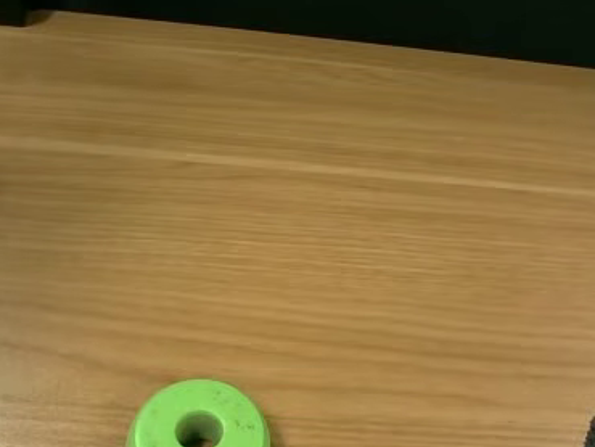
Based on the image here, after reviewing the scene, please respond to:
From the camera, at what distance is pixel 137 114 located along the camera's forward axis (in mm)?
444

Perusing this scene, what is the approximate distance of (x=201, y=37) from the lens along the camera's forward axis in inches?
22.39

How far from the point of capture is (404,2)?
61.4 centimetres

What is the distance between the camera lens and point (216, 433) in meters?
0.24

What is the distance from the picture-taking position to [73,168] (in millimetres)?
384

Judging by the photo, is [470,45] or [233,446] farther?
[470,45]

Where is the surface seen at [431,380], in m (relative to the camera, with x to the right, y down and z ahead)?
(0.062, 0.072, 0.289)

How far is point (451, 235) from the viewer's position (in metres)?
0.38

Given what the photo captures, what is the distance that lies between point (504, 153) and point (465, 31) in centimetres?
21.5

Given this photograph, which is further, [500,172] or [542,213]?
[500,172]

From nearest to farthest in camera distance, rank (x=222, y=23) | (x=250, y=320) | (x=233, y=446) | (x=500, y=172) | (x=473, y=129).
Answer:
(x=233, y=446)
(x=250, y=320)
(x=500, y=172)
(x=473, y=129)
(x=222, y=23)

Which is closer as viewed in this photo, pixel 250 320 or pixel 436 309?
pixel 250 320

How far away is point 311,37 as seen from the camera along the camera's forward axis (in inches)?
23.70

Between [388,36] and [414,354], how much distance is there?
419 mm

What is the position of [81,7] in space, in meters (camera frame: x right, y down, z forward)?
(-0.215, -0.216, 0.610)

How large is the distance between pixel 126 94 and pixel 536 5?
41.0 centimetres

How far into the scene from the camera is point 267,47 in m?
0.57

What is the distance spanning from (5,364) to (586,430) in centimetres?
25.5

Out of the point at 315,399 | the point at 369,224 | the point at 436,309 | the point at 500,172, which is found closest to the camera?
the point at 315,399

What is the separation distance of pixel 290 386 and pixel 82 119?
0.844ft

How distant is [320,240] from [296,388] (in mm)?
105

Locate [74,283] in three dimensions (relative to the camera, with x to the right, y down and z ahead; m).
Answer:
(-0.111, 0.030, 0.307)

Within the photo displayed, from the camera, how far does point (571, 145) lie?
493 mm
